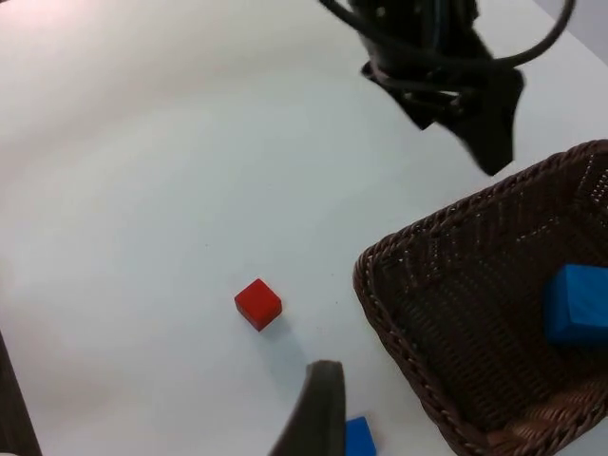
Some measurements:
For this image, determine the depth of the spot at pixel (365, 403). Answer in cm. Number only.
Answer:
47.4
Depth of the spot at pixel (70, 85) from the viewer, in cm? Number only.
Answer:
63.6
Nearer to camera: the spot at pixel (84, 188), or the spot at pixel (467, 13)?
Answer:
spot at pixel (467, 13)
